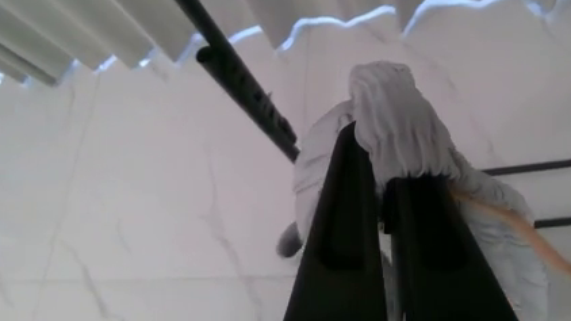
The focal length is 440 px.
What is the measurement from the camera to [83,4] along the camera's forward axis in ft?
4.51

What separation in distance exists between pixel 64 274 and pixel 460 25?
1413 mm

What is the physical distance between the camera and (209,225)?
1.30 meters

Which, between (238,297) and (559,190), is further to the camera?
(238,297)

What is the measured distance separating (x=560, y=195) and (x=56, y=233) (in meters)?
1.47

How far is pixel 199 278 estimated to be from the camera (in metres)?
1.25

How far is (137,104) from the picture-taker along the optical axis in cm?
155.8

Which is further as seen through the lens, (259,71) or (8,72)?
(8,72)

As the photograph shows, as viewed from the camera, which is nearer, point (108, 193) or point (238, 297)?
point (238, 297)

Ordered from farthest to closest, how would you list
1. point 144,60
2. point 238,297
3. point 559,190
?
point 144,60, point 238,297, point 559,190

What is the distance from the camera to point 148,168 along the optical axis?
1.44 m

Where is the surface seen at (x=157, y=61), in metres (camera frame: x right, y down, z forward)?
(-0.445, -0.351, 1.597)

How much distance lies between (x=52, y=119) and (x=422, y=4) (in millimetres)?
1349

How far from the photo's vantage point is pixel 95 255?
1394 mm

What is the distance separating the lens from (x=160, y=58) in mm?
1596

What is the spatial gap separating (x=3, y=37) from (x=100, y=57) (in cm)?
29.2

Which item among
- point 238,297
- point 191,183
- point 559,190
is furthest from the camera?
point 191,183

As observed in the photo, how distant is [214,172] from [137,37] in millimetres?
564

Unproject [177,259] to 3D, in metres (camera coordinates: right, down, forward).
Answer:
(-0.298, 0.279, 1.292)

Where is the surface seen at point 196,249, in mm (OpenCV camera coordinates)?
(-244, 252, 1284)

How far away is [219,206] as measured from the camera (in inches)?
51.44

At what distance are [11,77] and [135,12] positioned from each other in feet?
2.30

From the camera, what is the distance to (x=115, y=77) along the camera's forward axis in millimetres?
1637
